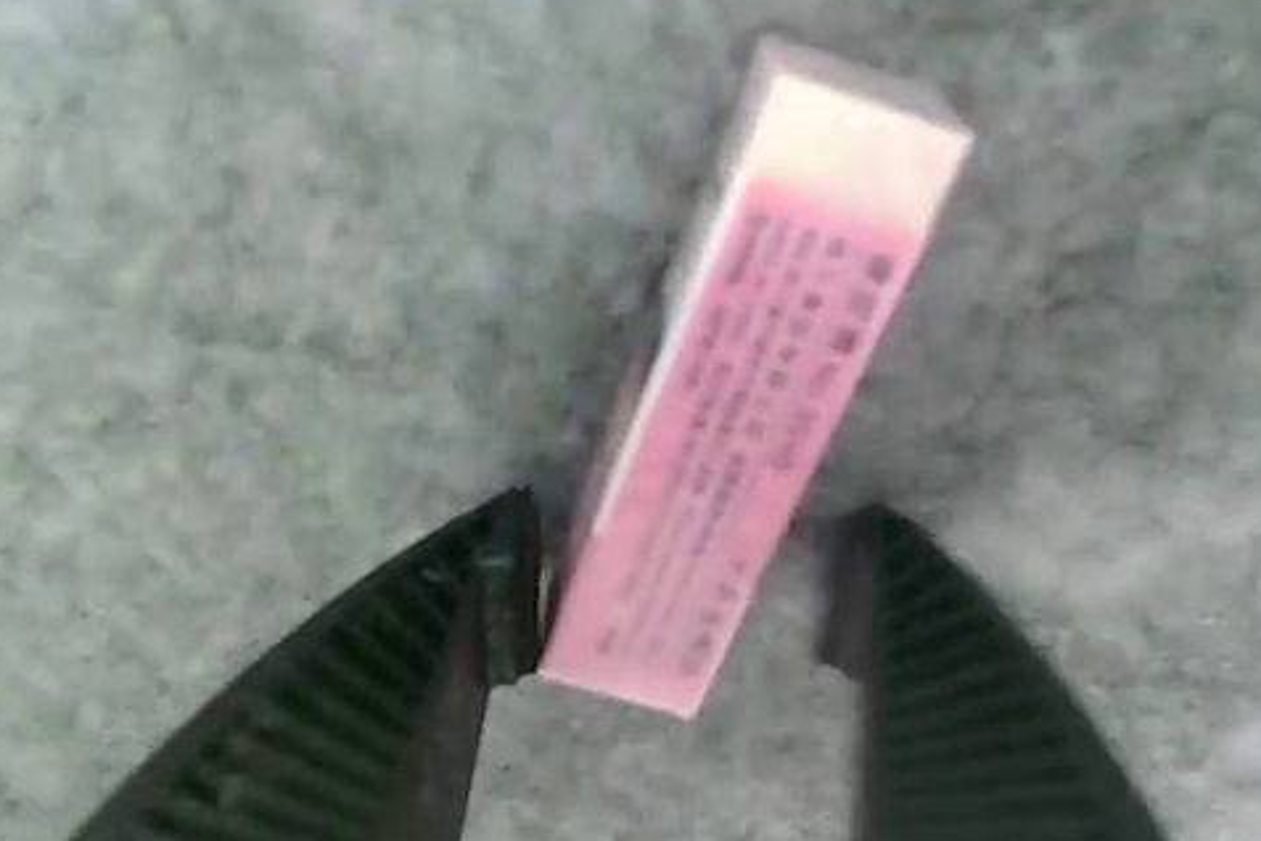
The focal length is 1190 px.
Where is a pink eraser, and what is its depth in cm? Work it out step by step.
Pixel: (765, 360)
Edges: (653, 350), (835, 422)
Size in pixels = √((835 - 653)² + (422 - 350)²) = 196 px
Actual size ≈ 1.7 cm
Distance = focal length × actual size / size in pixels = 1190 × 1.7 / 196 = 10.3 cm
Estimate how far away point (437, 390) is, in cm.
11.7
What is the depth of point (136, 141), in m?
0.107
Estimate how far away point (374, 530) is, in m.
0.125
